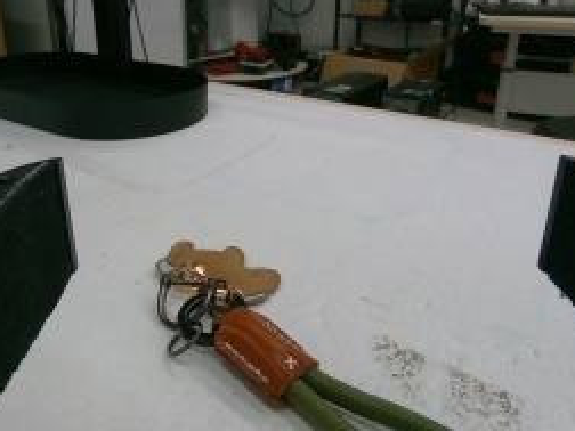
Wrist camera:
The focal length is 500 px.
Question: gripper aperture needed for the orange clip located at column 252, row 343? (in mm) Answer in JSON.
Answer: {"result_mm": 19}

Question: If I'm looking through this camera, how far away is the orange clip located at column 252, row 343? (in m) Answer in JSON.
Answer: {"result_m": 0.168}

